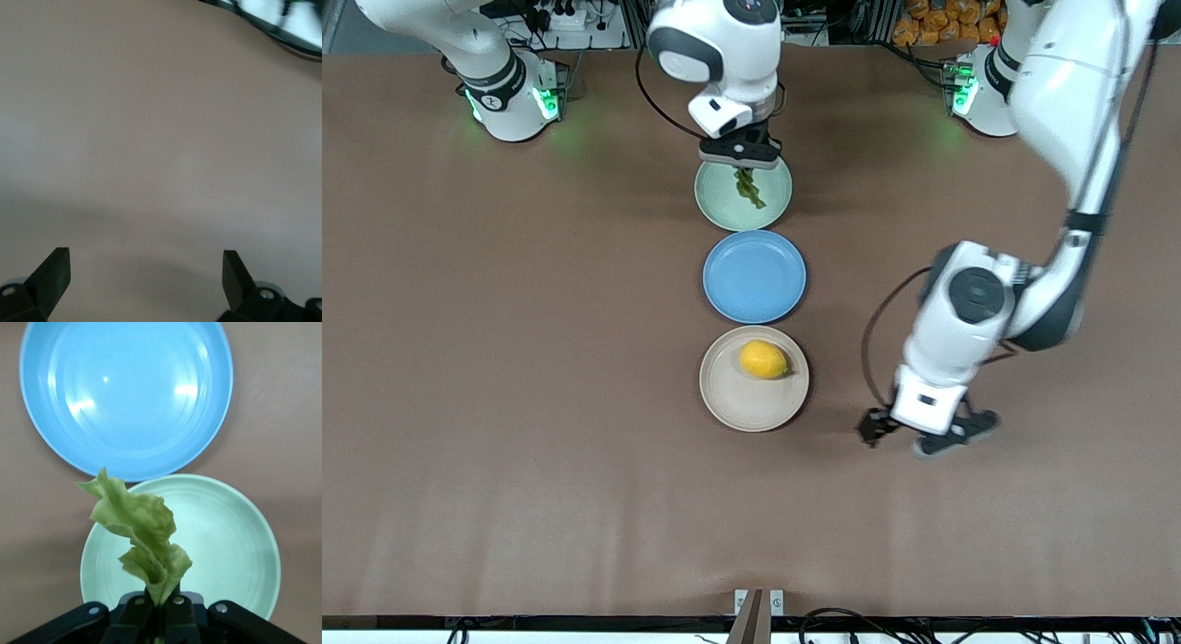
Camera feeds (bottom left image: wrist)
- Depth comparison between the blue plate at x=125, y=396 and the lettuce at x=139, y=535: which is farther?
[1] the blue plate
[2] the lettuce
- [1]
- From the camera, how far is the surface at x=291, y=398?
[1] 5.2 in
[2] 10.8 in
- [2]
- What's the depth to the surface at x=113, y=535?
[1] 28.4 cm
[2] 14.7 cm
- [1]
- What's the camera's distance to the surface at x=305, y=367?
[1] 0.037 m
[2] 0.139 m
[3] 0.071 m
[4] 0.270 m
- [4]
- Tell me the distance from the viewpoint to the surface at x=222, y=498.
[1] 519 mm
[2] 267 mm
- [2]
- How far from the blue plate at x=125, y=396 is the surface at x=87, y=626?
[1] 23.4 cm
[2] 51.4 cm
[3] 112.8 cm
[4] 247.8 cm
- [1]
